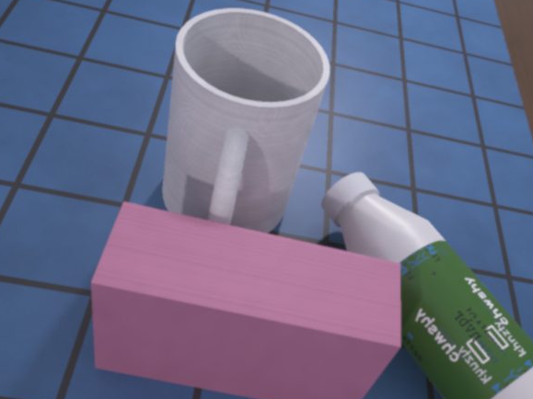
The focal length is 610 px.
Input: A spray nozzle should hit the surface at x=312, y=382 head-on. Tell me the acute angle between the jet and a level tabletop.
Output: 0 deg
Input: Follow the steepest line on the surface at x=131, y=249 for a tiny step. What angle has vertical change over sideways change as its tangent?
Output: 0 deg
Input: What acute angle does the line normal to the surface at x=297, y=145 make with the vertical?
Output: 89 deg
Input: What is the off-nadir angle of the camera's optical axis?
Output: 41 deg
